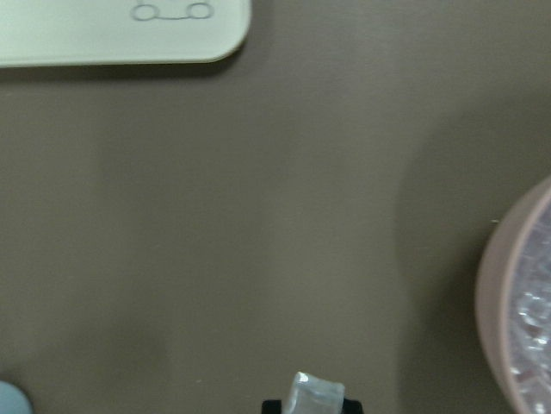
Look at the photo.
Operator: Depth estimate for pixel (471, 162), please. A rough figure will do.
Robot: Its depth is about 29 cm.
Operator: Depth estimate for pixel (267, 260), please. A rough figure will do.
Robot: Its depth is about 30 cm.
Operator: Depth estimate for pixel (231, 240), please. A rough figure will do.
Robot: Its depth is about 30 cm.
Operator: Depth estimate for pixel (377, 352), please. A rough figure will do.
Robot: Its depth is about 29 cm.
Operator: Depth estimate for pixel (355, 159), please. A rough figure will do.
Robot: Its depth is about 30 cm.
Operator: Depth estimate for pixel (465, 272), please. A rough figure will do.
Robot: Its depth is about 29 cm.
